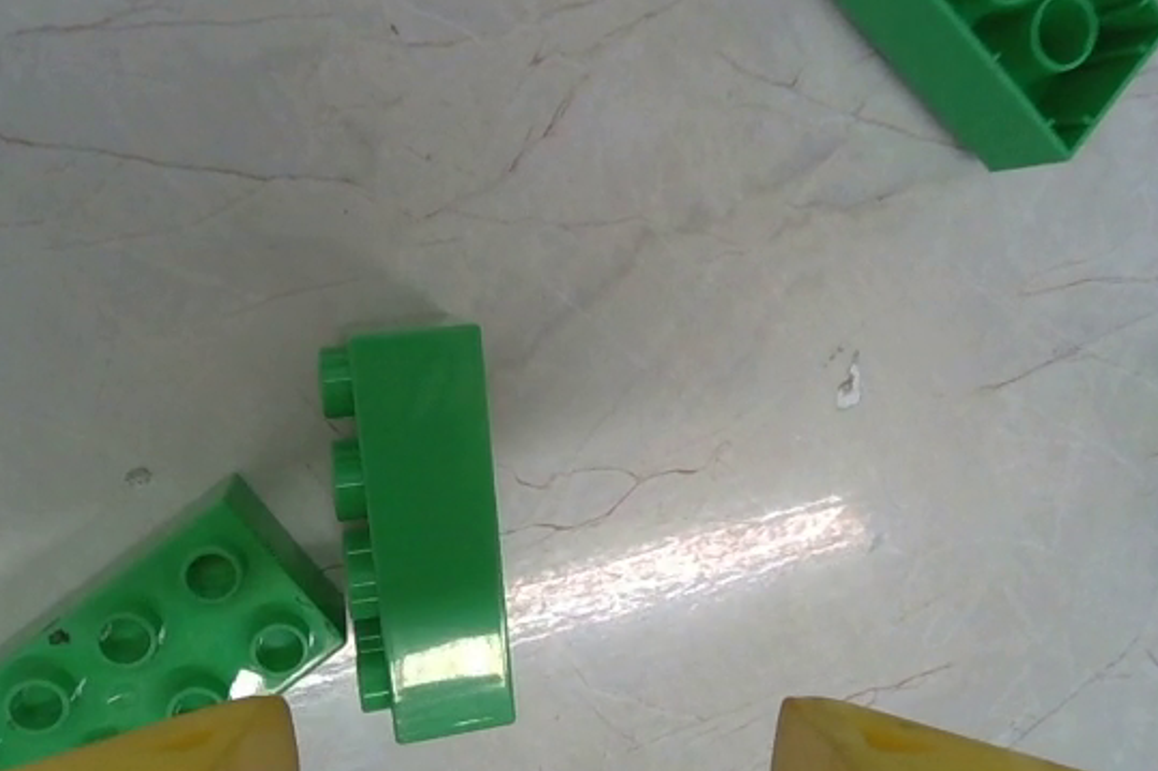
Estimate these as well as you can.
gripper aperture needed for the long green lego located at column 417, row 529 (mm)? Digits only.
25

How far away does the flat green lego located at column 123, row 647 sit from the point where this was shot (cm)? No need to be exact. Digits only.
13

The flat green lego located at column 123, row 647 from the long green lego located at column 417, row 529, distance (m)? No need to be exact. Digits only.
0.05

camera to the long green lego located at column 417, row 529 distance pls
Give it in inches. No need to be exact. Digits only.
5

